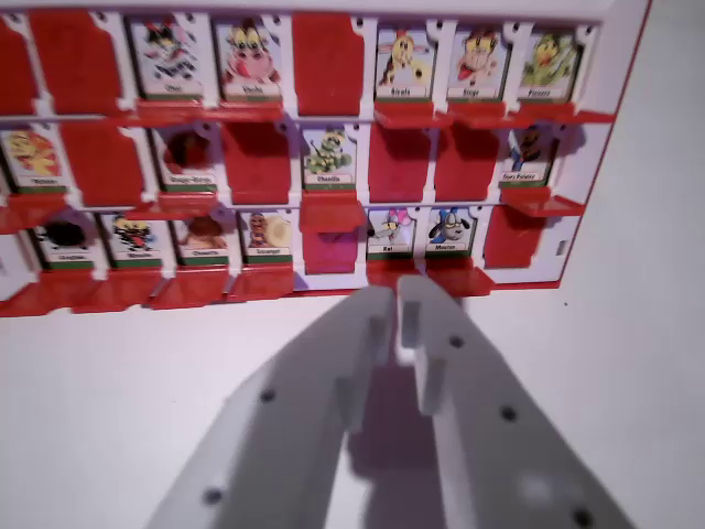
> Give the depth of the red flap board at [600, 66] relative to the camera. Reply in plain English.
The distance between the lens and the red flap board at [600, 66] is 160 millimetres.
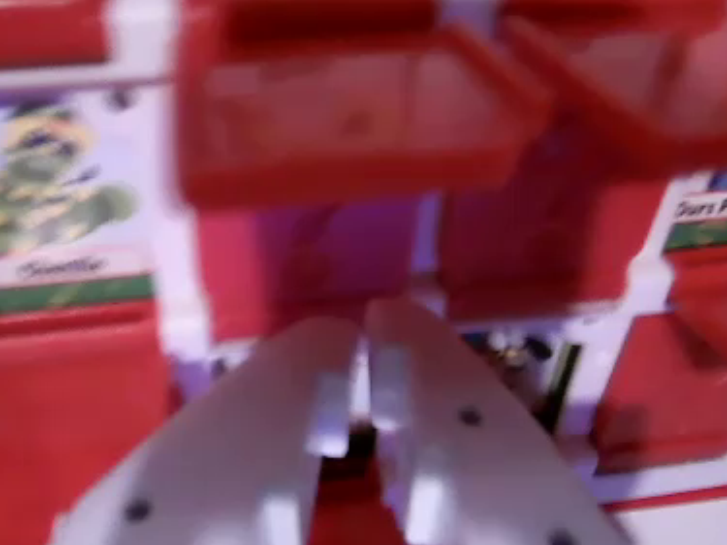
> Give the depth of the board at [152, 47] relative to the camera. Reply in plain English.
The distance between the lens and the board at [152, 47] is 62 millimetres.
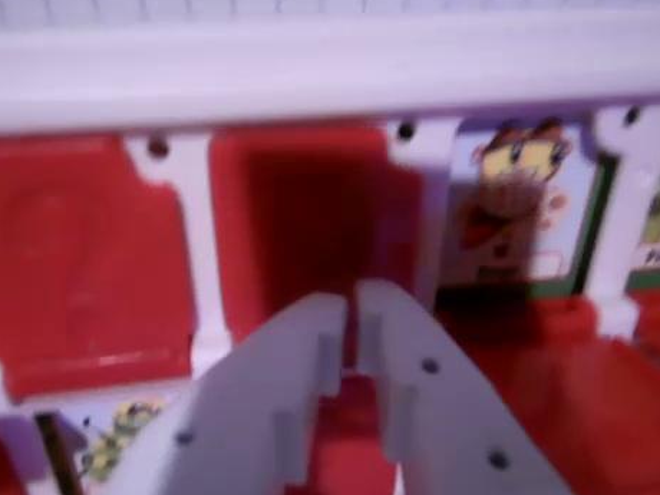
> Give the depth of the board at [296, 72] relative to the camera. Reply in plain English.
The distance between the lens and the board at [296, 72] is 56 millimetres.
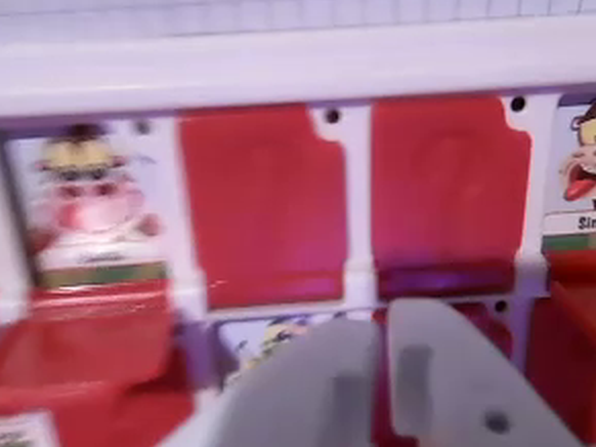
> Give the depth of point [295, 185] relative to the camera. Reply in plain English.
The distance between the lens and point [295, 185] is 121 millimetres.
